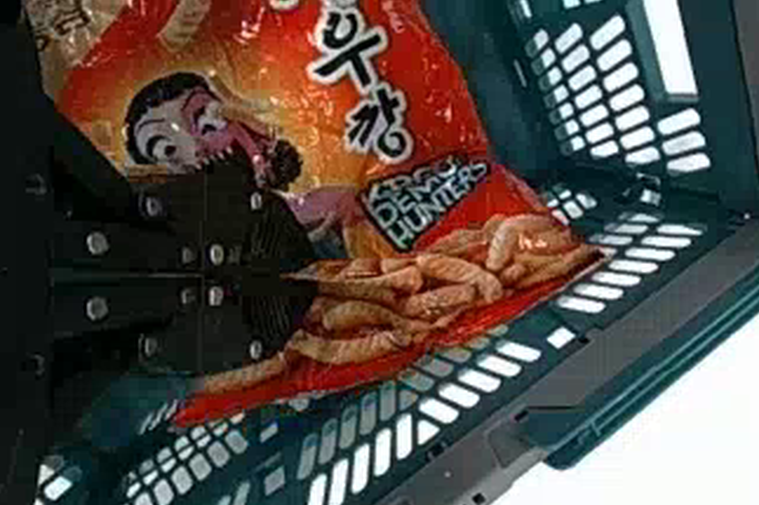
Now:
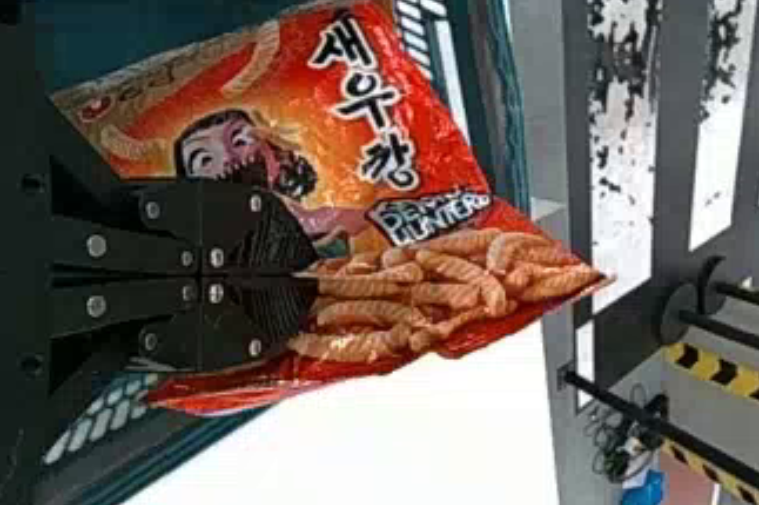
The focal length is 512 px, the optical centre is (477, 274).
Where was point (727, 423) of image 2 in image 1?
out of view
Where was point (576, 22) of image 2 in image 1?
out of view
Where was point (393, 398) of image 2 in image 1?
hidden
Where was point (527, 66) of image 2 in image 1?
out of view
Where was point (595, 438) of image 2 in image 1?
out of view
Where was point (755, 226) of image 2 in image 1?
out of view
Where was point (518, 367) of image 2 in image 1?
[746, 369]
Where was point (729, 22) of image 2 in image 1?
out of view
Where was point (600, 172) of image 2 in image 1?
out of view
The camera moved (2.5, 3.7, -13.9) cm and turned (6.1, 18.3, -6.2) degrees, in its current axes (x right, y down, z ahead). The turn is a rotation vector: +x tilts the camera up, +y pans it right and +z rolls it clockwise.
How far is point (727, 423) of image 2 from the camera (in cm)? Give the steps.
In image 1: out of view, so can't triangulate
Depth ≈ 246.8 cm
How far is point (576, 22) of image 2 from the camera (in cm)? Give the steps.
In image 1: out of view, so can't triangulate
Depth ≈ 154.8 cm
